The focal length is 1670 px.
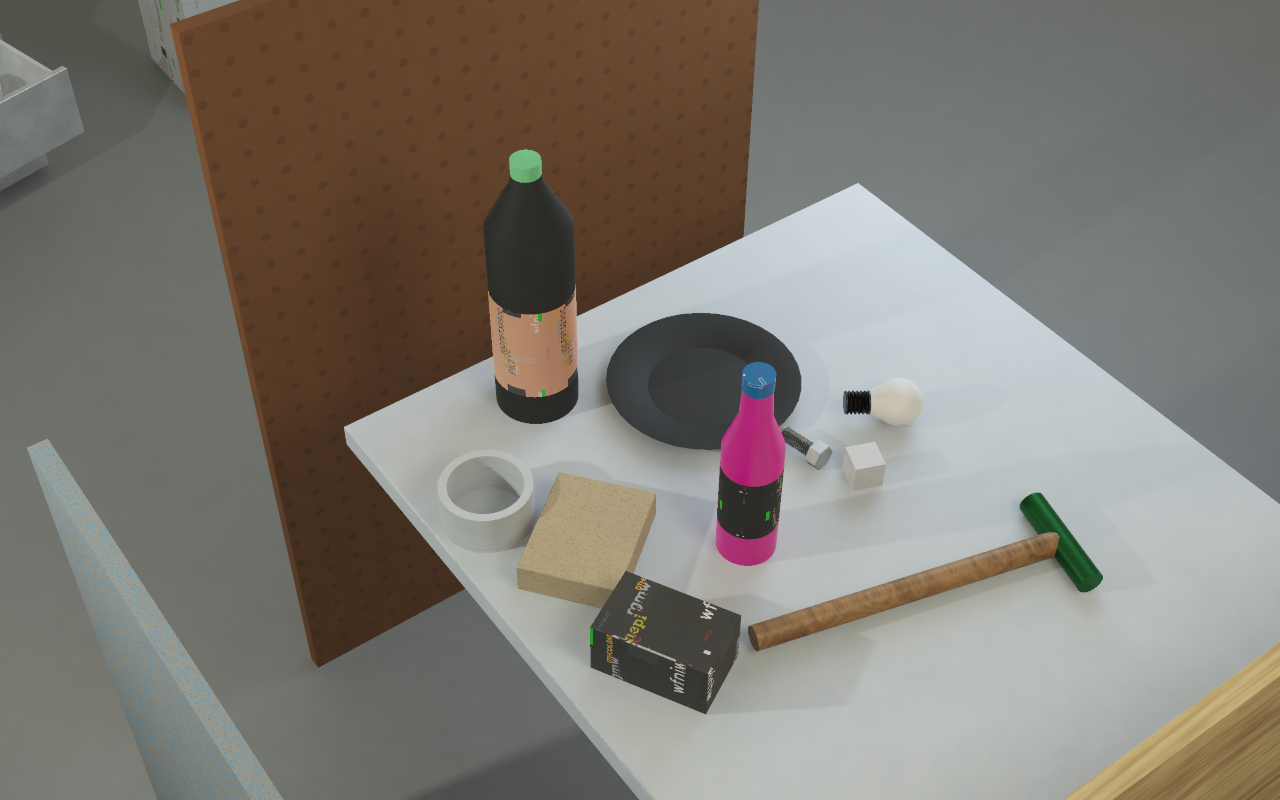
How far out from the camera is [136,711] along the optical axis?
1714 mm

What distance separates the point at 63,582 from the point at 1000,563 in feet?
4.81

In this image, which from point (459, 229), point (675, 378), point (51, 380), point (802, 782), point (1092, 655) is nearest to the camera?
point (802, 782)

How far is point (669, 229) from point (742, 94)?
205mm

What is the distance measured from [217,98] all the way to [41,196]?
61.43 inches

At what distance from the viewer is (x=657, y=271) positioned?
227.5cm

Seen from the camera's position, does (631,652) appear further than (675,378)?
No

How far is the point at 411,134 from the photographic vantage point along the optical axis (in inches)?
73.39

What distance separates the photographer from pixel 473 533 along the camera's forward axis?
1610mm

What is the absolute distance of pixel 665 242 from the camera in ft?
7.38

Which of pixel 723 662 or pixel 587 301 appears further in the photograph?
pixel 587 301

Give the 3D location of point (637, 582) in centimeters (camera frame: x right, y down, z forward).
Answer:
(-0.2, 16.7, 152.6)

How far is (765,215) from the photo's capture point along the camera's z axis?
305.9cm

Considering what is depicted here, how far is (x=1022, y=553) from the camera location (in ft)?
5.26

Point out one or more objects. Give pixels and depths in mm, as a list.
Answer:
- bulb (887, 402): 1724 mm
- bolt (808, 448): 1706 mm

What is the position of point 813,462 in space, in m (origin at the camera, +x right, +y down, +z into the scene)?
(0.176, 0.063, 1.697)

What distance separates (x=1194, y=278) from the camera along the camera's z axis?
9.654ft

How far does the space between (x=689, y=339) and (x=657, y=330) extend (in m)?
0.04
